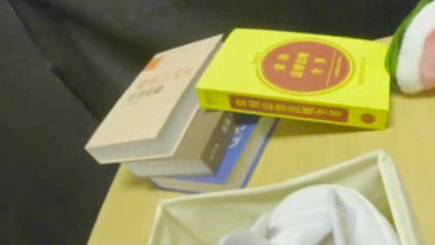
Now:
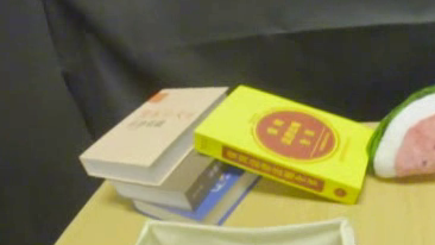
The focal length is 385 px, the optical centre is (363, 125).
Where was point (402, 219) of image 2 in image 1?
out of view
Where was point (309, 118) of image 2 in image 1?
[316, 45]
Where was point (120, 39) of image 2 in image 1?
[100, 16]
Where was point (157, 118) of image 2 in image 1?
[155, 84]
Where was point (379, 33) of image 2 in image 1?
out of view
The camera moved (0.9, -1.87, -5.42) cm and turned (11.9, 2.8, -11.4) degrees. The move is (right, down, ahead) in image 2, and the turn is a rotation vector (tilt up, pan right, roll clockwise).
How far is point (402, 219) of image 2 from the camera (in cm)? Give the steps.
In image 1: out of view, so can't triangulate
Depth by eye: about 53.2 cm
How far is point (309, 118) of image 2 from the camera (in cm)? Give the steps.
In image 1: (316, 45)
Lens distortion: too large to triangulate
Depth by eye: about 65.7 cm
